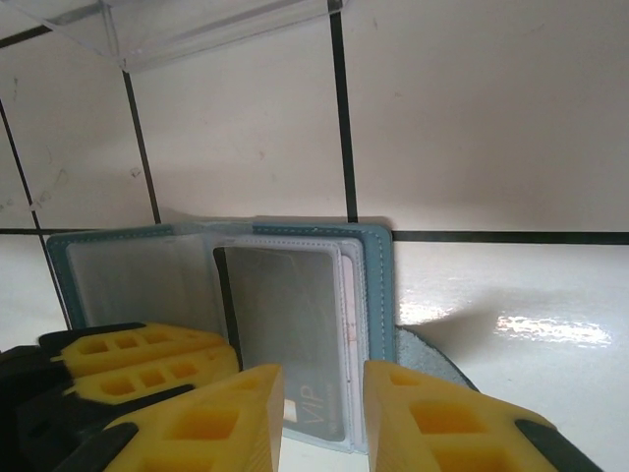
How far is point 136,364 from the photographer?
0.479ft

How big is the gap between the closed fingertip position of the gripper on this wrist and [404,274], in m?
0.063

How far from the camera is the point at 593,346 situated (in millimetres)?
123

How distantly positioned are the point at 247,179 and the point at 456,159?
81 millimetres

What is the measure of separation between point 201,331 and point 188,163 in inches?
2.99

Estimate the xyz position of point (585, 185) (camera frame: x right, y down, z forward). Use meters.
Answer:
(0.079, -0.016, 0.112)

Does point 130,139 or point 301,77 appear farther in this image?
point 130,139

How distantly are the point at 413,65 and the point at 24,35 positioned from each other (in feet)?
0.630

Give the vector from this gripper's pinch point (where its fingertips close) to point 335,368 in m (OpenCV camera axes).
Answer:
(0.007, 0.018, 0.066)

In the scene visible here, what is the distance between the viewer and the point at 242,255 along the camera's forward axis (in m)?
0.161

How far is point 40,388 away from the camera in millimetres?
132

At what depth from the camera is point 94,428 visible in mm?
112

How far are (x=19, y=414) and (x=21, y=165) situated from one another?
162mm

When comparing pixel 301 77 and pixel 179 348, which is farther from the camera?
pixel 179 348

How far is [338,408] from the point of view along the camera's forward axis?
164 millimetres

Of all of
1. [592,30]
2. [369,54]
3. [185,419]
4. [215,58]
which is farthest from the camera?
[215,58]

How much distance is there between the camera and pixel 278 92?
14.3cm

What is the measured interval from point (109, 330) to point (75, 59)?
0.415ft

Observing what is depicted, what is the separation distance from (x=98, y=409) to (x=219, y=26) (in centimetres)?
13.8

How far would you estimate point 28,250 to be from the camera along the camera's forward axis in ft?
0.793

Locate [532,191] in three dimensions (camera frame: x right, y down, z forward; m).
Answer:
(0.067, -0.015, 0.118)

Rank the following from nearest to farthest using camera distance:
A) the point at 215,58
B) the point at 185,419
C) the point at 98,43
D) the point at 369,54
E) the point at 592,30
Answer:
the point at 185,419, the point at 592,30, the point at 369,54, the point at 215,58, the point at 98,43

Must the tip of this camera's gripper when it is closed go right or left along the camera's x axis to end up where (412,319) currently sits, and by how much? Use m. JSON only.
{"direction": "right", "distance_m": 0.035}

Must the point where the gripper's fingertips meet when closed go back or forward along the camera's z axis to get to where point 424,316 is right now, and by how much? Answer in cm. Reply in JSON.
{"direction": "forward", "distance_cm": 5.1}

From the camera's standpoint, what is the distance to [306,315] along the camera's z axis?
0.517 feet

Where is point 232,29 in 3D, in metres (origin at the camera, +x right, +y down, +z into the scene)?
(-0.030, -0.078, 0.142)

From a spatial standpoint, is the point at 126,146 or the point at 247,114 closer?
the point at 247,114
